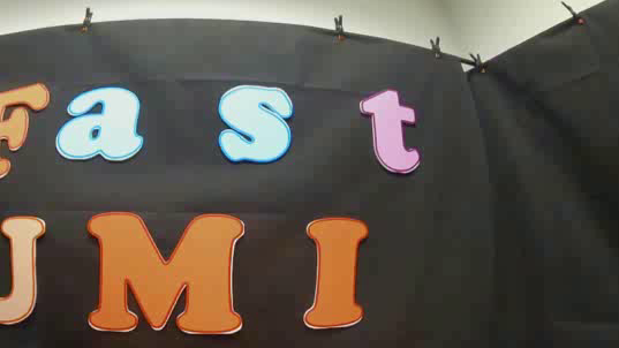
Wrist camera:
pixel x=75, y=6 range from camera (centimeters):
107.0
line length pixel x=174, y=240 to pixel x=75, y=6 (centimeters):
112.3
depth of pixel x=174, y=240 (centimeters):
80.7
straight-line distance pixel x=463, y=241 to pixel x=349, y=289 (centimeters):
45.4
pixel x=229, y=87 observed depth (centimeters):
100.7
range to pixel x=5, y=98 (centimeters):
76.4
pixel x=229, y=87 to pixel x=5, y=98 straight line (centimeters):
65.4
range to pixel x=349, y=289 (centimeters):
92.0
